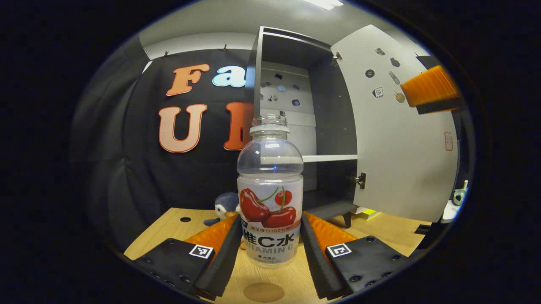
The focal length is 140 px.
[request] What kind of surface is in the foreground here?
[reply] A light wooden tabletop
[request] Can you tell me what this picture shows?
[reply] A gripper's two fingers are around a clear plastic bottle with cherries on its label, with an open cabinet and large letters on a dark backdrop behind it.
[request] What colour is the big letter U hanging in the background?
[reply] Orange-pink
[request] What is the Euclidean distance between the wooden table at pixel (169, 228) and the cabinet at pixel (296, 105)?
[reply] ~89 centimetres
